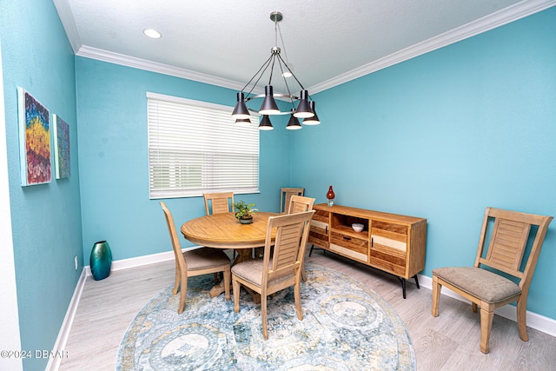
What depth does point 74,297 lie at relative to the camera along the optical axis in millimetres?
2279

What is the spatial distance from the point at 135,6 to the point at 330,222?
3.20 metres

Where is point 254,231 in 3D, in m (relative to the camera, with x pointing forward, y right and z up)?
(2.22, -0.22, -0.44)

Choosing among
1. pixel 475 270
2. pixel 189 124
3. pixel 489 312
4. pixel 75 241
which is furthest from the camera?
pixel 189 124

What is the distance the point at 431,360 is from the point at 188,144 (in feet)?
12.1

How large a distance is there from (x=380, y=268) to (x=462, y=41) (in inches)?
102

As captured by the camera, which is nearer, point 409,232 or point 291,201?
point 409,232

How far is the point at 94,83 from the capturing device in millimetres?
2863

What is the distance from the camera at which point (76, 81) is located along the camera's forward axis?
2.78 m

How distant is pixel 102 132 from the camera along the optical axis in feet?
9.61

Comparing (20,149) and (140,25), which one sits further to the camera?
(140,25)

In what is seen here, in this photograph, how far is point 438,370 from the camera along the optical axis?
61.9 inches

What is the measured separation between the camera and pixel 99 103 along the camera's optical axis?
114 inches

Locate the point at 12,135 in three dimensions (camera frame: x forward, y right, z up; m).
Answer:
(1.13, -1.30, 0.25)

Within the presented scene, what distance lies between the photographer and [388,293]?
257 cm

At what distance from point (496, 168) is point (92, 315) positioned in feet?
13.3

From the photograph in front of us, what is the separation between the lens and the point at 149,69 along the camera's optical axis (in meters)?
3.18

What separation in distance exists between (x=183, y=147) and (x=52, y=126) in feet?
5.85

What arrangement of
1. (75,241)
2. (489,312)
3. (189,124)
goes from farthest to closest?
(189,124), (75,241), (489,312)

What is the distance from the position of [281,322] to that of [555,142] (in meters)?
2.76

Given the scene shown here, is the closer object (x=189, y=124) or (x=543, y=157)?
(x=543, y=157)

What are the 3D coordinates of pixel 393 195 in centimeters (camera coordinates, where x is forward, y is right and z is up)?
(304, 152, -13)

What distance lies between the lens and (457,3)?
2006 mm
